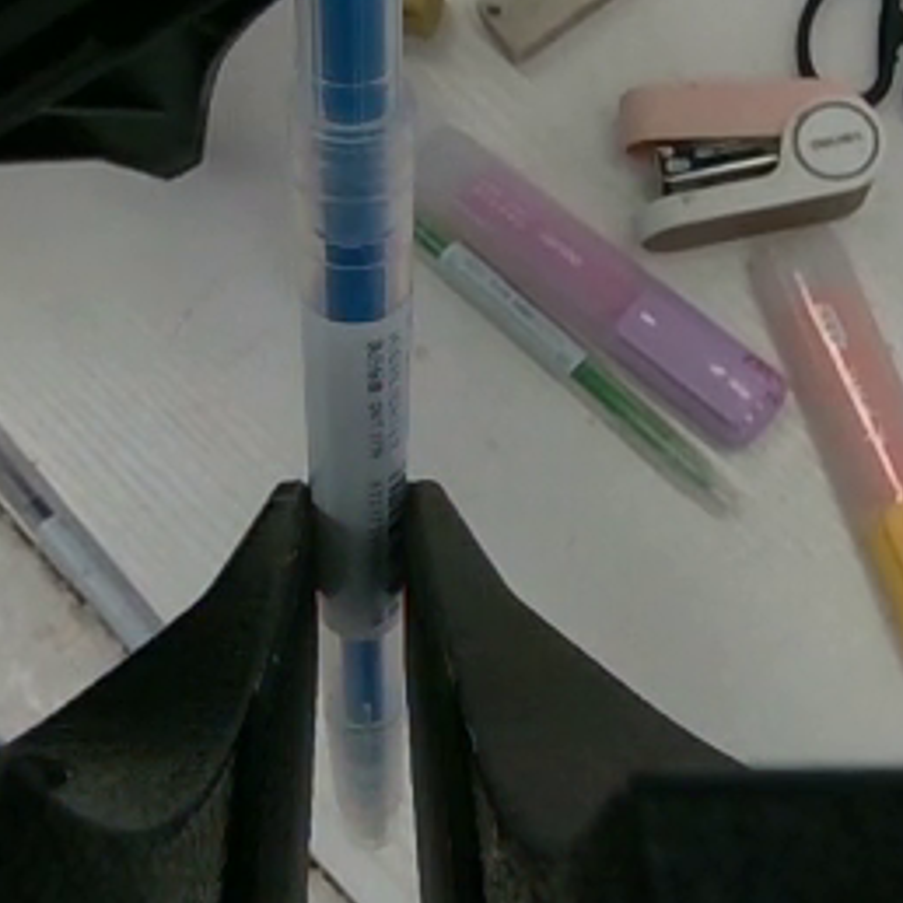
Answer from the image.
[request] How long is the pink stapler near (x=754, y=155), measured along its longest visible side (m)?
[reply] around 0.056 metres
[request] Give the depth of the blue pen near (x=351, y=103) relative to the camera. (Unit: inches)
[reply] around 4.3 inches
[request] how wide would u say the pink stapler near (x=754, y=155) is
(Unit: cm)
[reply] around 3.8 centimetres
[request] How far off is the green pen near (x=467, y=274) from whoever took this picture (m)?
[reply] around 0.374 metres
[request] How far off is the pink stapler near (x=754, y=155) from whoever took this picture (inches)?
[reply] around 13.8 inches
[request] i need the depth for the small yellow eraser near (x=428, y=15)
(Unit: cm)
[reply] around 38.7 centimetres
